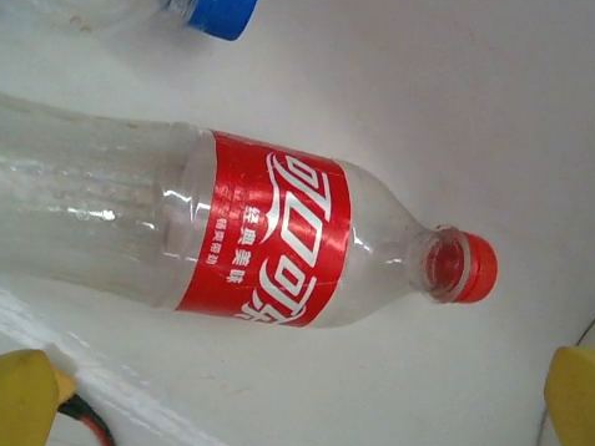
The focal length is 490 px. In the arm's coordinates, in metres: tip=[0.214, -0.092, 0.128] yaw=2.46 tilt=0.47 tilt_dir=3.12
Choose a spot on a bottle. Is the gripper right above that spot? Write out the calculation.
Bottle: at (171, 216)
Spot straight below the gripper: (226, 281)
Offset right in the picture ~ -0.014 m
Offset up in the picture ~ 0.019 m
Picture right, in the arm's axes = (cos(yaw), sin(yaw)) = (cos(2.46), sin(2.46)) = (-0.777, 0.630)
Picture up, in the arm's axes = (-sin(yaw), cos(yaw)) = (-0.630, -0.777)
Move = offset right * picture right + offset up * picture up = -0.014 * (-0.777, 0.630) + 0.019 * (-0.630, -0.777) = (-0.001, -0.024) m
Goal = tip + move = (0.214, -0.092) + (-0.001, -0.024) = (0.213, -0.116) m
Distance to move = sqrt((-0.001)**2 + (-0.024)**2) = 0.024 m
Lined up (within 0.02 m)? 0.024 >= 0.02, so no
